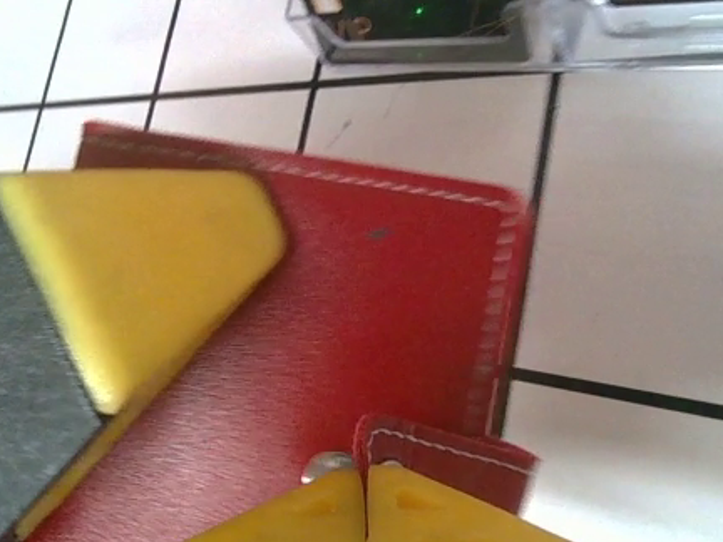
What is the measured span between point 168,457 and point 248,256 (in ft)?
0.12

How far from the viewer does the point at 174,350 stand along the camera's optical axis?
9.1cm

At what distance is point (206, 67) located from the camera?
1.008 feet

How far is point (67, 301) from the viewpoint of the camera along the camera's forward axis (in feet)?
0.28

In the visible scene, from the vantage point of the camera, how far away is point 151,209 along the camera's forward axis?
0.307ft

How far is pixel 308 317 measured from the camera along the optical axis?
10.6 centimetres

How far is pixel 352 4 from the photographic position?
0.23 meters

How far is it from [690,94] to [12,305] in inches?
7.31

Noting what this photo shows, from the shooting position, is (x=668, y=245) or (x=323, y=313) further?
(x=668, y=245)

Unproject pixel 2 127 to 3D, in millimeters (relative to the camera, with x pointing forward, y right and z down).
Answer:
(397, -220, -88)

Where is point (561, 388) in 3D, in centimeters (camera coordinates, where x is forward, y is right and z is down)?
(19.4, 5.8, 3.4)

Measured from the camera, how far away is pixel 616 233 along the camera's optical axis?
0.20m

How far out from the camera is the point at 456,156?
228 mm

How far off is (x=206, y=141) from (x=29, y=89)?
34.3cm

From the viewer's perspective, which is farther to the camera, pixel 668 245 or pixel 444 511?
pixel 668 245

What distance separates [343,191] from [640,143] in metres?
0.13

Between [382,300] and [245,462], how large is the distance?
0.113 ft

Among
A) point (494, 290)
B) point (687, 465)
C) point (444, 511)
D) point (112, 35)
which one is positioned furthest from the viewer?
point (112, 35)

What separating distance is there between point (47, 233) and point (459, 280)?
58mm

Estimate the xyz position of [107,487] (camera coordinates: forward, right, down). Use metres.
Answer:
(0.109, -0.042, 0.036)

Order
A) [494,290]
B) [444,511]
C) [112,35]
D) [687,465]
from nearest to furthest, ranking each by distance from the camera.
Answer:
[444,511]
[494,290]
[687,465]
[112,35]

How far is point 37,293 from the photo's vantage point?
0.274ft
